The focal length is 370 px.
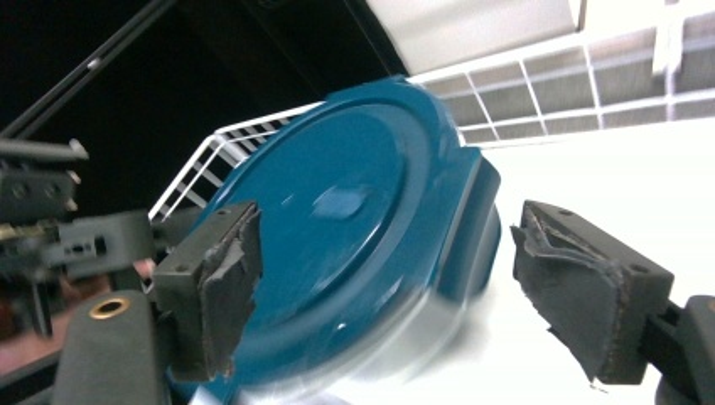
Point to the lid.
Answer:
(338, 221)

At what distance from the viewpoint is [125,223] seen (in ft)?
0.73

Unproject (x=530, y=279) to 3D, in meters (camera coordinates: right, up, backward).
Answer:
(0.044, -0.020, -0.093)

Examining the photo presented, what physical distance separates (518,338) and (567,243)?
27.3 centimetres

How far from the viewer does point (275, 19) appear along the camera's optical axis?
1.24 meters

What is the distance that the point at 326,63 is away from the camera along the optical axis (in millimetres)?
1372

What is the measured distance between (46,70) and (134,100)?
18.9cm

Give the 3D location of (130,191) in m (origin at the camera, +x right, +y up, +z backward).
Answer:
(-0.653, 0.030, -1.052)

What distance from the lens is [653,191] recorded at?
1.003 feet

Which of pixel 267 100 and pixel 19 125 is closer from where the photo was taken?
pixel 19 125

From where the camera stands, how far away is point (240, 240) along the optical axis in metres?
0.09

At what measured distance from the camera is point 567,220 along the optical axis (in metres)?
0.08

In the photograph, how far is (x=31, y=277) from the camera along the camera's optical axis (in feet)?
0.67

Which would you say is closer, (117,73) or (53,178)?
(53,178)

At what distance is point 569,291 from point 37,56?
1191mm

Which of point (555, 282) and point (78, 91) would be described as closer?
point (555, 282)

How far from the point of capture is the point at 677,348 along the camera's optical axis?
0.198 ft

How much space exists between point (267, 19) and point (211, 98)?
1.071 ft
